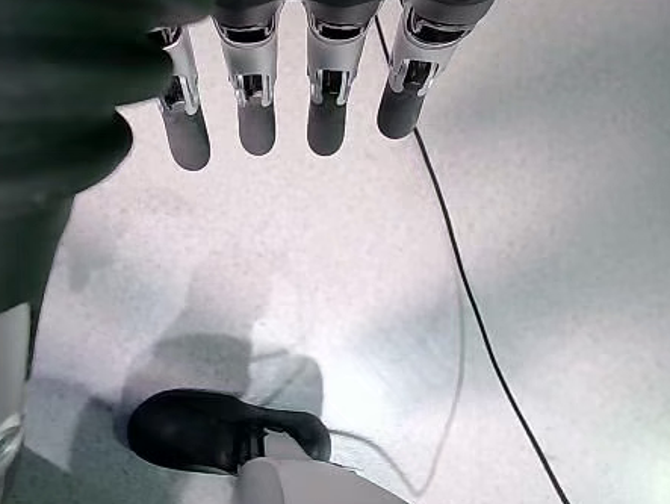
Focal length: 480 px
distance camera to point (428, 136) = 571 millimetres.
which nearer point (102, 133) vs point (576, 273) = Point (102, 133).
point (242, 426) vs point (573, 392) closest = Point (242, 426).
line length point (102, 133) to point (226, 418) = 448 millimetres.
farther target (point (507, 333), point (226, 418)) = Point (507, 333).
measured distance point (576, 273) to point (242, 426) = 401 millimetres.
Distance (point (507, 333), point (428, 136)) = 237 millimetres.
